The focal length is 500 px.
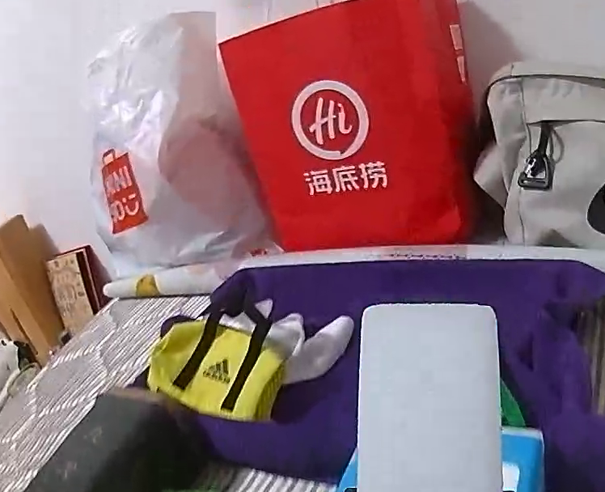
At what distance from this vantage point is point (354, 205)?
0.530 m

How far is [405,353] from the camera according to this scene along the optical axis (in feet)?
0.325

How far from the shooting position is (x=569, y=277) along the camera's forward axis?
334 mm

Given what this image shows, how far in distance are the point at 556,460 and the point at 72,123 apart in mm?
921

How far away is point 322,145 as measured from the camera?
518 mm

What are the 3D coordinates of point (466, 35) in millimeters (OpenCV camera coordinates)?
(163, -244, 504)

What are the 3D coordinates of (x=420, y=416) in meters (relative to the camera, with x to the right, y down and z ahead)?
(0.023, 0.033, 0.091)

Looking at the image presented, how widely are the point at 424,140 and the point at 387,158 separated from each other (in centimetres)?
4.2

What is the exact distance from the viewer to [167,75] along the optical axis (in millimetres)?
552

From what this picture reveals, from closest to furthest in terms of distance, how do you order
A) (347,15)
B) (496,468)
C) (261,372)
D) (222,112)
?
(496,468) → (261,372) → (347,15) → (222,112)

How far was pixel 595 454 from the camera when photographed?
18.7 cm

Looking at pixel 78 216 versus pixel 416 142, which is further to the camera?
pixel 78 216

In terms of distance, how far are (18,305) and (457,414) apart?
3.846 feet

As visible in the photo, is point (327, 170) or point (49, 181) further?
point (49, 181)

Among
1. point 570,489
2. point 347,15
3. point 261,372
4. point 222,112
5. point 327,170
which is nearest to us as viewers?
point 570,489

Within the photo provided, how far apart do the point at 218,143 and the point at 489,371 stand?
551mm

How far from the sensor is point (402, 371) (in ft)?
0.319

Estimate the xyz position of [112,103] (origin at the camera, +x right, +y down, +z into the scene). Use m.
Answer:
(-0.243, -0.188, 0.581)

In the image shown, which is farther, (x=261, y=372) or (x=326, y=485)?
(x=261, y=372)

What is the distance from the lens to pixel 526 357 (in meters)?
0.297

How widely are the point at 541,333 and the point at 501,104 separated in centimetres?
23.5

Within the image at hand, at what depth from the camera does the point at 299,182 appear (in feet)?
1.822

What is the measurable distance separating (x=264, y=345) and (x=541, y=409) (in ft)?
0.642
